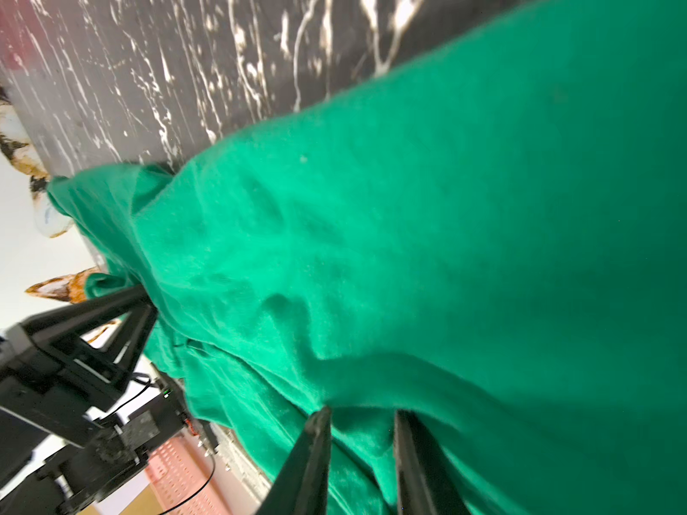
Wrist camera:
Left or right of the gripper: the green cloth @ [606, 116]?
right
Tool frame: the green cloth @ [606, 116]'s up/down offset from the tool axis in inches? Just the number. Positive means up.
3.4
